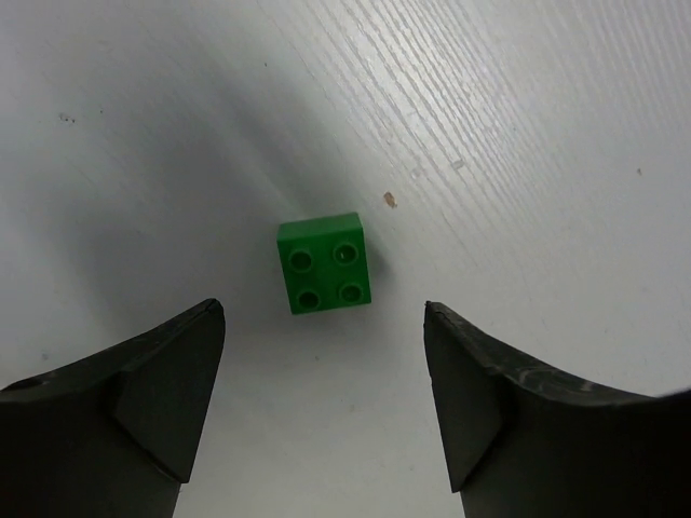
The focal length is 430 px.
measured fingertip distance to the green lego: 22 mm
